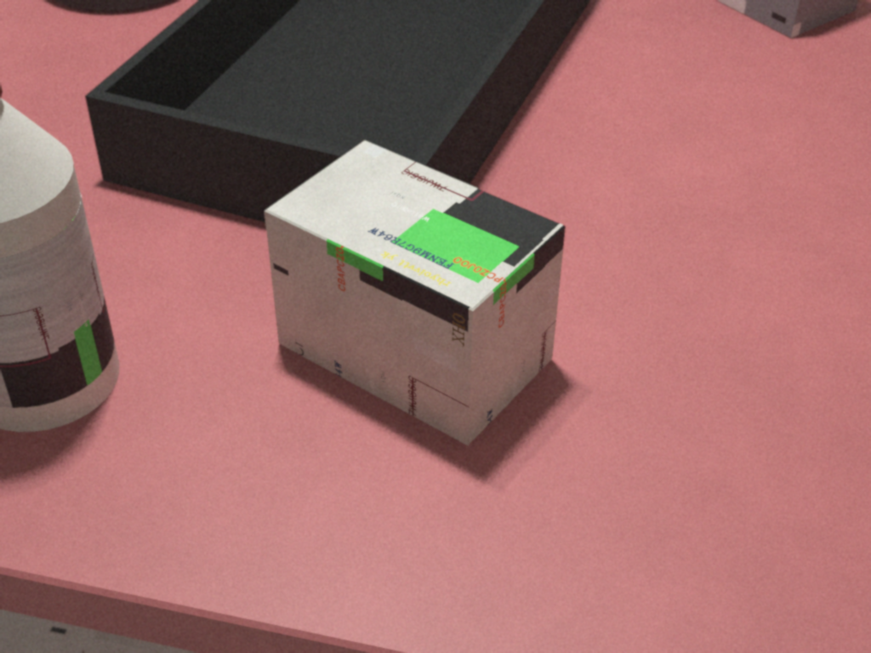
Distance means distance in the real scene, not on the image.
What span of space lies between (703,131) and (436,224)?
26.6 centimetres

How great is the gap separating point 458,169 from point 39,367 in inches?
9.74

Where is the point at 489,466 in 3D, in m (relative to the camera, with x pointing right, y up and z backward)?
(0.023, -0.060, -0.514)

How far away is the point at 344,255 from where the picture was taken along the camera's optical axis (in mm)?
501

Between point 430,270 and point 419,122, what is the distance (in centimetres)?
24.4

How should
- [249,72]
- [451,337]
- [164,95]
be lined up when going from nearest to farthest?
[451,337] < [164,95] < [249,72]

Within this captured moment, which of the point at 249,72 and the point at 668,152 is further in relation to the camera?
the point at 249,72

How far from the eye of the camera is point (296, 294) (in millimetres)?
539

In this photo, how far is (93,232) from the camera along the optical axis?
634mm

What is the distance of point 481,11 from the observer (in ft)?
2.677

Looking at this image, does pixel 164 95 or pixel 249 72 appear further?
pixel 249 72

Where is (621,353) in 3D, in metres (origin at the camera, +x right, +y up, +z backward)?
(0.088, -0.013, -0.568)

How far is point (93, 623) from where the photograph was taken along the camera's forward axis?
18.96 inches

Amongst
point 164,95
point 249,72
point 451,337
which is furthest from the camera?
point 249,72

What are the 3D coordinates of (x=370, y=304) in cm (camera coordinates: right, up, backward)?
(-2.8, 0.9, -50.9)

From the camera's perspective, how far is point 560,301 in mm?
596

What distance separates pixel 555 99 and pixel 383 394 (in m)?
0.278

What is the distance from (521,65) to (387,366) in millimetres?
261

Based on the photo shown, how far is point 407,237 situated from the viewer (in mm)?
504

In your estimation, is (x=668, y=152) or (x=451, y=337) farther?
(x=668, y=152)

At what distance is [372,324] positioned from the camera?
0.516m

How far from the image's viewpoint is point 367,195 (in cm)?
52.6

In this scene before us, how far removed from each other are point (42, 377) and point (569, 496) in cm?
22.8
